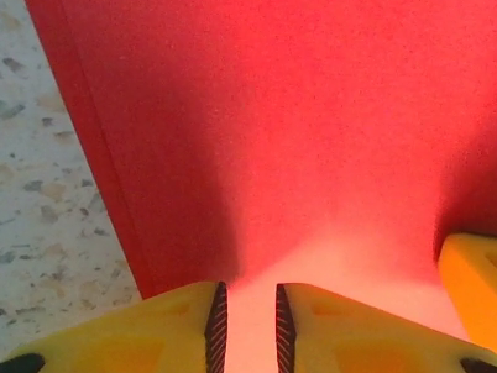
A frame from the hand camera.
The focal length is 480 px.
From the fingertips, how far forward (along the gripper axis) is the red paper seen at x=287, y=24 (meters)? 0.016
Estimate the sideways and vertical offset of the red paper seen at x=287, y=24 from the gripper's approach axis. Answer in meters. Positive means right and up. (0.006, 0.051)
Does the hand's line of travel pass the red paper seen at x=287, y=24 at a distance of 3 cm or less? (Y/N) N
